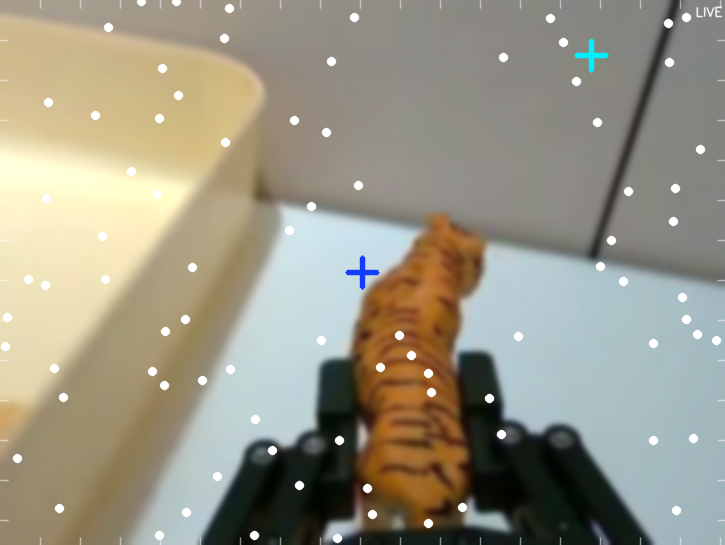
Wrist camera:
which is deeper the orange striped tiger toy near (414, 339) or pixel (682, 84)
pixel (682, 84)
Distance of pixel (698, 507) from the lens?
roughly 10.6 inches
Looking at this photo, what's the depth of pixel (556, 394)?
roughly 12.3 inches
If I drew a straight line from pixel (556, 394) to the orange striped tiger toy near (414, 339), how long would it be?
roughly 6.6 inches
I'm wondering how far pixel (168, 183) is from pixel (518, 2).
roughly 8.0 inches
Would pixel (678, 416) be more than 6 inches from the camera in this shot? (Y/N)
Y
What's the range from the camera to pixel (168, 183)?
roughly 15.2 inches
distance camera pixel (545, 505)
roughly 5.3 inches
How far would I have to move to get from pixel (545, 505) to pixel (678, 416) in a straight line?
roughly 7.9 inches
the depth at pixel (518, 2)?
roughly 12.1 inches
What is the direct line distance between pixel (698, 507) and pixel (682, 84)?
roughly 7.1 inches
